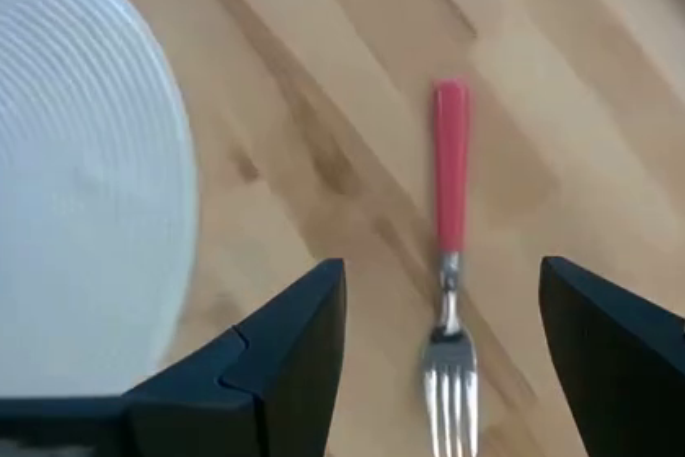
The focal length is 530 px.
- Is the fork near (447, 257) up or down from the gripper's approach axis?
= down
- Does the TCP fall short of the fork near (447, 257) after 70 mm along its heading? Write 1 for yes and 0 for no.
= 1
